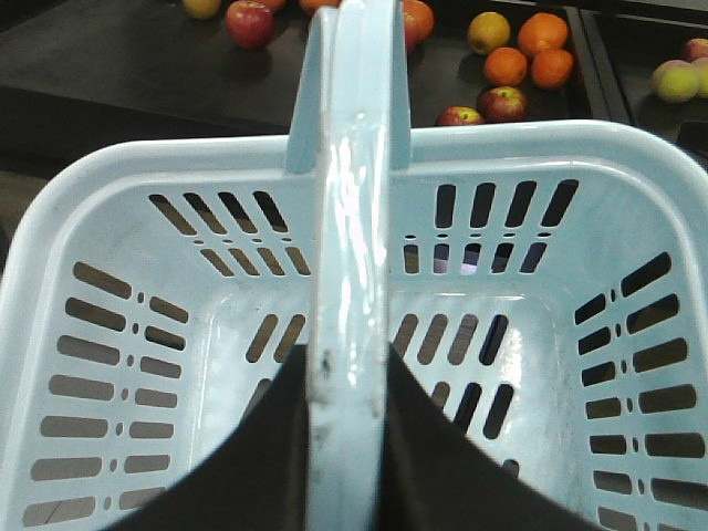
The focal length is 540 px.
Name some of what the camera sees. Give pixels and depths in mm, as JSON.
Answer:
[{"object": "basket", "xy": [101, 188], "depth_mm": 236}]

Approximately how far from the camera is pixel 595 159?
8.32 inches

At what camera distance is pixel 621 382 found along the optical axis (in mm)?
248

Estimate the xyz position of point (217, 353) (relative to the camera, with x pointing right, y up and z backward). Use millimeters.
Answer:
(-76, -67, -336)

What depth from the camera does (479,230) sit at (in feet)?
0.893

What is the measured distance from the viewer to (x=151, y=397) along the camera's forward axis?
29.6 centimetres

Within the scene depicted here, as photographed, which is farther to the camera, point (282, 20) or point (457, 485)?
point (282, 20)

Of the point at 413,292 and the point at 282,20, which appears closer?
the point at 413,292

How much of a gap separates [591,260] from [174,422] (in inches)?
9.32

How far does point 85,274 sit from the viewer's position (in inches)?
10.02

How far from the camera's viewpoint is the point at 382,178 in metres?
0.105

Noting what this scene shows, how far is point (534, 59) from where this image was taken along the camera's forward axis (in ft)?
3.338

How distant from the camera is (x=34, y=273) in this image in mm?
221

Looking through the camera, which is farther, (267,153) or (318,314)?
(267,153)

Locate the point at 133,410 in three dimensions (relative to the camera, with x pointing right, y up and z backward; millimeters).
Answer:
(-104, -84, -277)

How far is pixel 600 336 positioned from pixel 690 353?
0.081 m

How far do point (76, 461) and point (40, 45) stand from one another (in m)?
1.069

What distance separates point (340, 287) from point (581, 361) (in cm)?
23.5
